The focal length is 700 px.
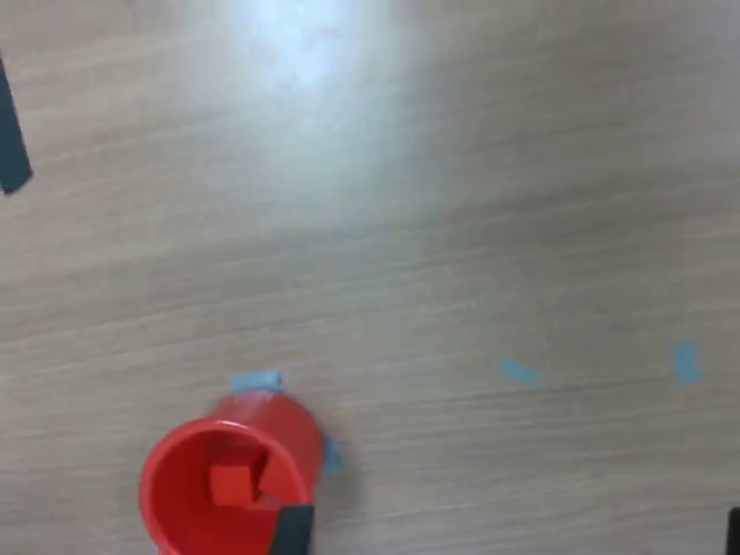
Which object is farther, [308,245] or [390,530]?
[390,530]

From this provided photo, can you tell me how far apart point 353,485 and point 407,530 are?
0.147 ft

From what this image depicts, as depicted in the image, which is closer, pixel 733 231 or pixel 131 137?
pixel 733 231

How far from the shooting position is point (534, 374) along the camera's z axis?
41.8cm

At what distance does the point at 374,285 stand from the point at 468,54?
0.458 feet

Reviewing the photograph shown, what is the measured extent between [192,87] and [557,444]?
0.985ft

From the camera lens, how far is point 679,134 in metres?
0.380

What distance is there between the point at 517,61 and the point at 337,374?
0.683ft

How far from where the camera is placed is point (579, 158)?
38.9cm

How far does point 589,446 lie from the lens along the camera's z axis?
16.64 inches

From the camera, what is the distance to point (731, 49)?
0.368 metres

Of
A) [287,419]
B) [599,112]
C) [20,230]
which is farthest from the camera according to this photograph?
[20,230]

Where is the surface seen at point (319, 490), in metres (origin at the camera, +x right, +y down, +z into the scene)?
(-0.031, 0.135, 0.452)

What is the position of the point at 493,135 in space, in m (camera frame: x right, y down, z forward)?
(0.069, -0.080, 0.393)

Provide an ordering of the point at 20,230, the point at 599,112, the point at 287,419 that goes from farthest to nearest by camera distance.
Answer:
the point at 20,230, the point at 287,419, the point at 599,112

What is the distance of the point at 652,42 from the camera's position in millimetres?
372

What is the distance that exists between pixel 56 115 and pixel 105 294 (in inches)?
4.36

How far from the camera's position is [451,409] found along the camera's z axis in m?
0.429

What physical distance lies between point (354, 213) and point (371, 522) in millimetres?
197

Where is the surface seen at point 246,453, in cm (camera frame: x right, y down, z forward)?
(-7.6, 10.8, 44.0)

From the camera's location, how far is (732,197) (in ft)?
1.257

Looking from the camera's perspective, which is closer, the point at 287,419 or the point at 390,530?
the point at 287,419

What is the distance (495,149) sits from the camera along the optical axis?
39.4 centimetres
